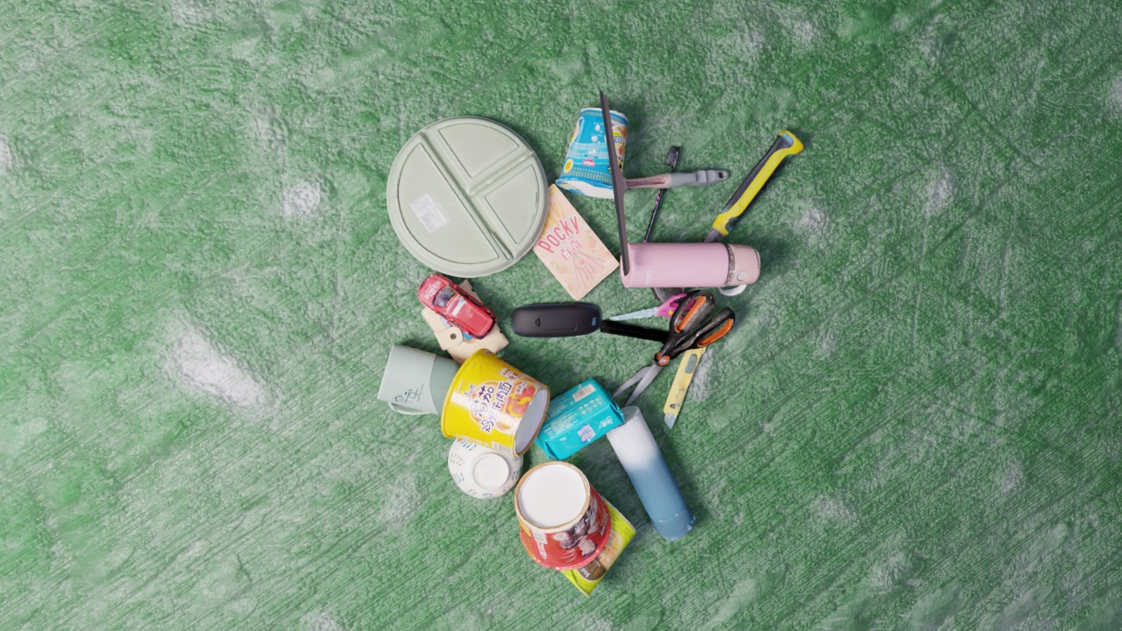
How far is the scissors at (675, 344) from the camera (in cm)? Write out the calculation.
Edges: (612, 395), (730, 308)
True size across the view ≈ 22.2 cm
Size in pixels = √((730 − 612)² + (395 − 308)²) = 147 px
Focal length ≈ 800 px
Distance = focal length × true size ÷ size in pixels = 800 × 22.2 ÷ 147 = 120.8 cm
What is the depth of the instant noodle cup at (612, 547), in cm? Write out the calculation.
Edges: (620, 513), (570, 582)
True size across the view ≈ 13.0 cm
Size in pixels = √((620 − 570)² + (582 − 513)²) = 85 px
Distance = focal length × true size ÷ size in pixels = 800 × 13.0 ÷ 85 = 122.4 cm
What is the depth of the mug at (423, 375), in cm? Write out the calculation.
Edges: (384, 371), (447, 392)
True size across the view ≈ 9.5 cm
Size in pixels = √((447 − 384)² + (392 − 371)²) = 66 px
Distance = focal length × true size ÷ size in pixels = 800 × 9.5 ÷ 66 = 115.2 cm
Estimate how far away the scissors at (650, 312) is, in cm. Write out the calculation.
Edges: (611, 320), (687, 294)
True size across the view ≈ 12.1 cm
Size in pixels = √((687 − 611)² + (320 − 294)²) = 80 px
Distance = focal length × true size ÷ size in pixels = 800 × 12.1 ÷ 80 = 121.0 cm
